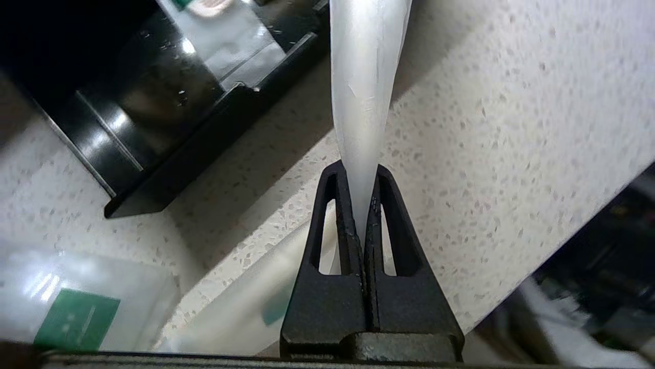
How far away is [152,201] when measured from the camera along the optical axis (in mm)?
170

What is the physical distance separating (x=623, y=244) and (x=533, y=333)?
278 millimetres

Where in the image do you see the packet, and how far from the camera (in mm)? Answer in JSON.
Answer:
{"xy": [366, 76], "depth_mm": 114}

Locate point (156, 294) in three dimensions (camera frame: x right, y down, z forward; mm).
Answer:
(-97, 60, 188)

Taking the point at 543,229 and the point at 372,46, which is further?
the point at 543,229

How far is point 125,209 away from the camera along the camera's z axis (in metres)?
0.15

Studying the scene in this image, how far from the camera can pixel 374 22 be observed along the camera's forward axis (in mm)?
116

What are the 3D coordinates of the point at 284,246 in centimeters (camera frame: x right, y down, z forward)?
(-2.3, 2.9, 17.4)

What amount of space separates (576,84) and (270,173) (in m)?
0.18

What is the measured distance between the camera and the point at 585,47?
0.592ft

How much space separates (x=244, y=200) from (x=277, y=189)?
2.0 cm

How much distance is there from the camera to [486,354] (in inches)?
36.24

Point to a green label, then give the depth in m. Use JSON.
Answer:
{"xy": [76, 308], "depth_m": 0.169}

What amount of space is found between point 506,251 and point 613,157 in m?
0.08

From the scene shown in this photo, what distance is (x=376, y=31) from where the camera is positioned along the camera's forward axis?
116mm

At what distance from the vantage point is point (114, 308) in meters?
0.18

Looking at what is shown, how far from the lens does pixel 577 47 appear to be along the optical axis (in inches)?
7.12
